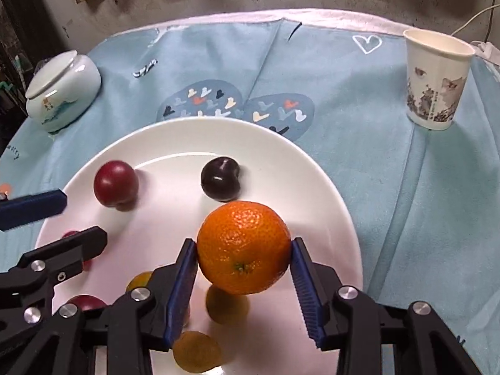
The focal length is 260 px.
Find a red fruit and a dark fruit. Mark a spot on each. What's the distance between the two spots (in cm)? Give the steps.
Red fruit: pixel (85, 301), depth ≈ 13.1 cm
Dark fruit: pixel (219, 177), depth ≈ 18.1 cm
Gap across the image ≈ 12.0 cm
Depth gap = 18.1 − 13.1 = 5.0 cm
Straight-line distance = √(gap across the image² + depth gap²) = √(12.0² + 5.0²) = 13.0 cm
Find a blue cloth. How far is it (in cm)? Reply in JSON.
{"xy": [455, 213], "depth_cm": 14.8}
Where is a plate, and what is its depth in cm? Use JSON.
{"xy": [274, 373], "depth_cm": 11.6}
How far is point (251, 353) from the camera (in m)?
0.13
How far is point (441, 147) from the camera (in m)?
0.18
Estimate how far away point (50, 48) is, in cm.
101.5
